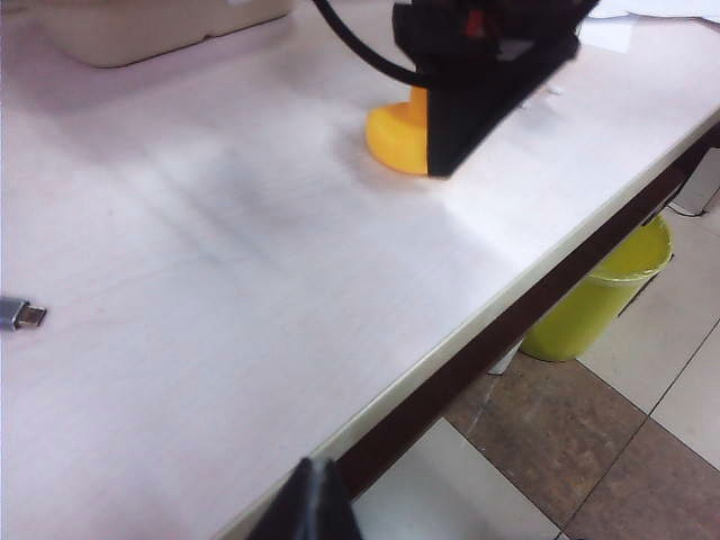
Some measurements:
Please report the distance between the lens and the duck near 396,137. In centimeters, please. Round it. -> 24
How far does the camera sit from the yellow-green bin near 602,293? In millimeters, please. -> 853
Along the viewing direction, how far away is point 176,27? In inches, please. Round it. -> 12
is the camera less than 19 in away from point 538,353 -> no
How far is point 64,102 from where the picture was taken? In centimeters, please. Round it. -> 27
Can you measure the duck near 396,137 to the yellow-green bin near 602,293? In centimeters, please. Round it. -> 72
